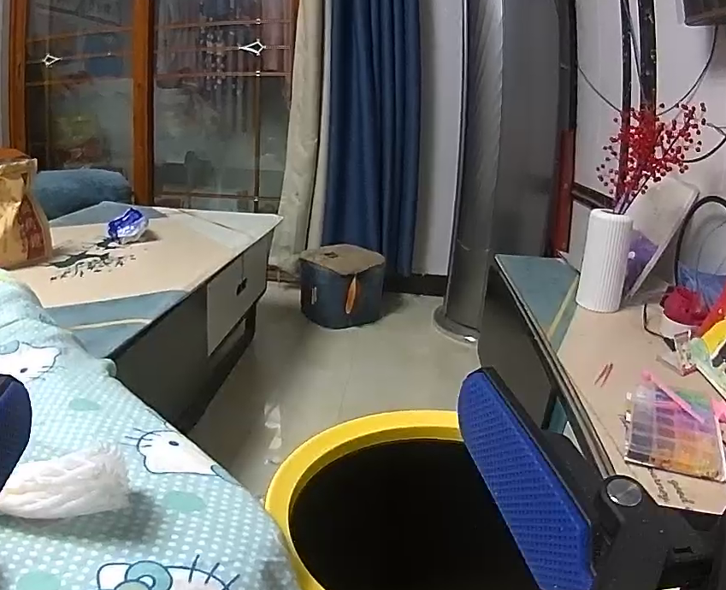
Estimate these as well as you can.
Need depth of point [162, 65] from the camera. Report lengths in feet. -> 7.5 feet
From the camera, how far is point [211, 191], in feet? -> 8.2 feet
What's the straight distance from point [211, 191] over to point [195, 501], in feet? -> 7.9 feet
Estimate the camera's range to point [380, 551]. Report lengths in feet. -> 1.6 feet
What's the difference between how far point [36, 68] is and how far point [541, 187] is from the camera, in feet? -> 1.5 feet
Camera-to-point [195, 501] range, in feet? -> 0.9 feet
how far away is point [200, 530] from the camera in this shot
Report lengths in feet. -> 0.8 feet
